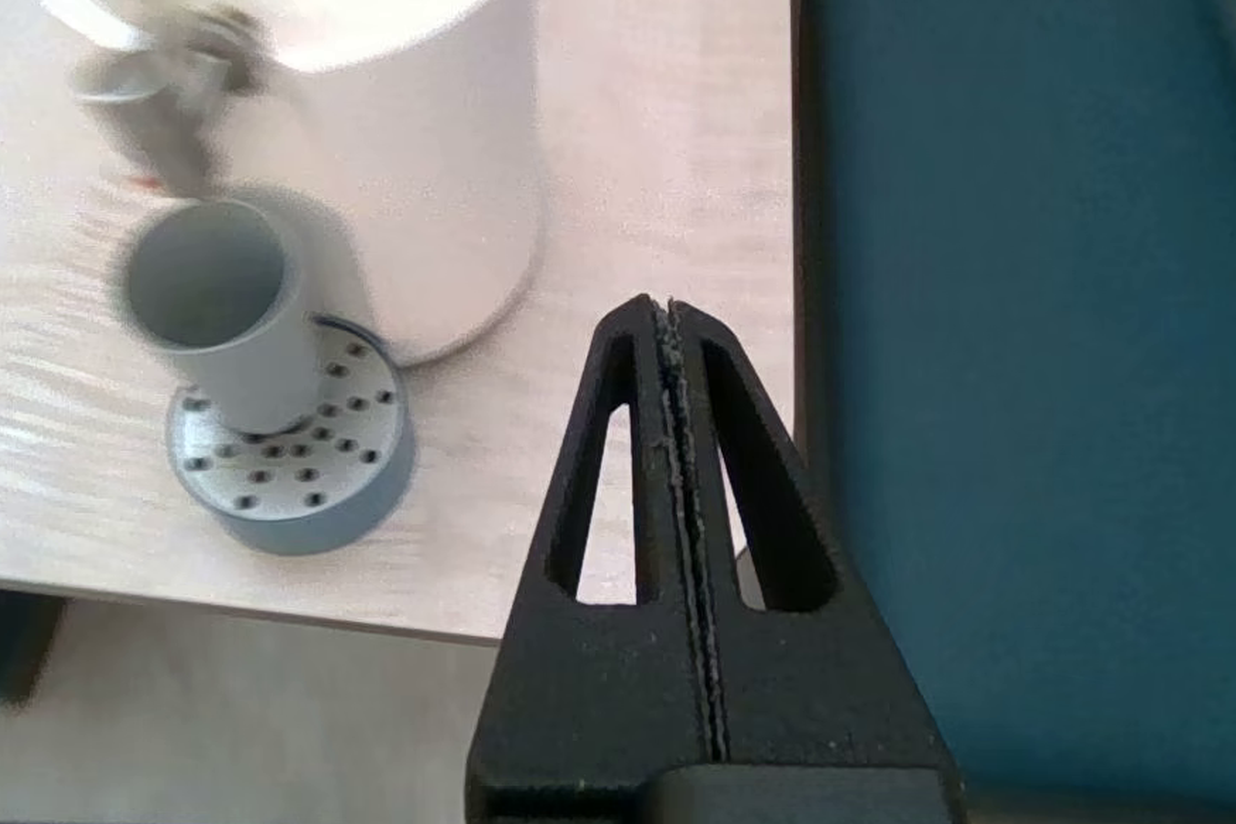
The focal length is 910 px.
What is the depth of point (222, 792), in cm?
110.5
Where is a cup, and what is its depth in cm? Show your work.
Position in the image: (217, 273)
Endpoints: (156, 222), (319, 385)
Size in pixels = sqrt((319 - 156)^2 + (385 - 222)^2) = 231 px
Real size: about 10.6 cm
Distance = focal length * real size / size in pixels = 910 * 10.6 / 231 = 41.8 cm
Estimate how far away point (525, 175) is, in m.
0.476
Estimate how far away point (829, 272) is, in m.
0.987
